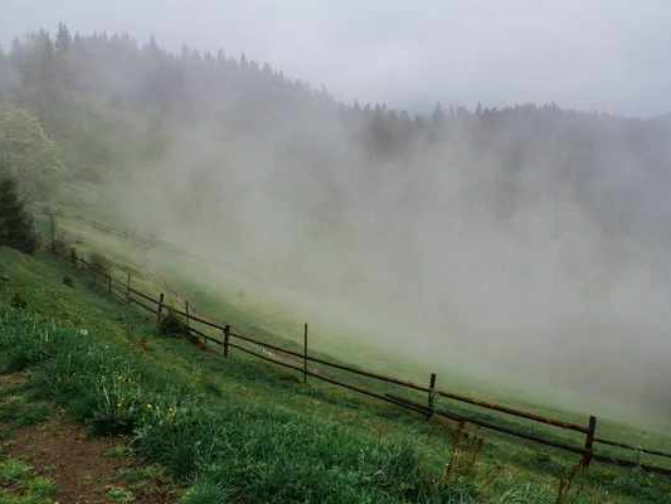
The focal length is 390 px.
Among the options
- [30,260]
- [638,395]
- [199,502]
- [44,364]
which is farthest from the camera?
[638,395]

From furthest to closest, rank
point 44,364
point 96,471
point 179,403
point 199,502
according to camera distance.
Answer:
point 44,364 → point 179,403 → point 96,471 → point 199,502

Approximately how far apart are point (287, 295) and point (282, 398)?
4459 centimetres

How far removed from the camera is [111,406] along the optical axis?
6.08 meters

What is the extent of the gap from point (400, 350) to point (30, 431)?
3939cm

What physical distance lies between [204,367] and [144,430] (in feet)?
37.6

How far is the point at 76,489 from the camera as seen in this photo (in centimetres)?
486

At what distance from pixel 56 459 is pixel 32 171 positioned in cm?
5634

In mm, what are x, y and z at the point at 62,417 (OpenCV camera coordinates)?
(-4347, 2646, 6372)

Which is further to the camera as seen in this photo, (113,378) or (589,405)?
(589,405)

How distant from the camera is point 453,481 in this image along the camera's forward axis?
4.95 metres

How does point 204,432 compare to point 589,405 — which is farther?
point 589,405

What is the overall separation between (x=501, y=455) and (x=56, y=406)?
481 inches

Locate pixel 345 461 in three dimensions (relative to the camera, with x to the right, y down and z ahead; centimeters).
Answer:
(14, 283, 521)

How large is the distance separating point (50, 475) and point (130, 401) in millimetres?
1298

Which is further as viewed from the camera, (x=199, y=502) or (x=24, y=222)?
(x=24, y=222)

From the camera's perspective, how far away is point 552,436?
17695 mm

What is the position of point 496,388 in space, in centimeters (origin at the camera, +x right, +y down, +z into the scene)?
(1419, 1203, 3339)

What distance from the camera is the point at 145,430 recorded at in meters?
5.52

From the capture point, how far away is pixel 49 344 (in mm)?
8337

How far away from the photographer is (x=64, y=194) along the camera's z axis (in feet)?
266

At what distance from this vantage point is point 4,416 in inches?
251

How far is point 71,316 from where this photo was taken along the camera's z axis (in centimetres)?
1550
